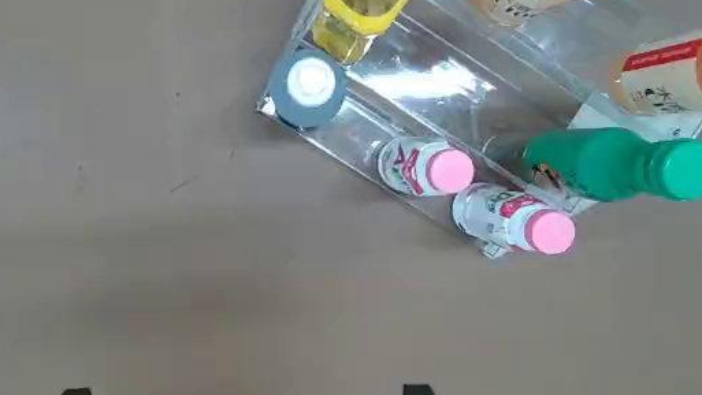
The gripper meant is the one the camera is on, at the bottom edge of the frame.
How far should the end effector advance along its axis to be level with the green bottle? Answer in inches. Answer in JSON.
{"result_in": 11}
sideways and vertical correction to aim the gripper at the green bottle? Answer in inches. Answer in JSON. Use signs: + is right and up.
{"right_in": 11, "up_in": 2}
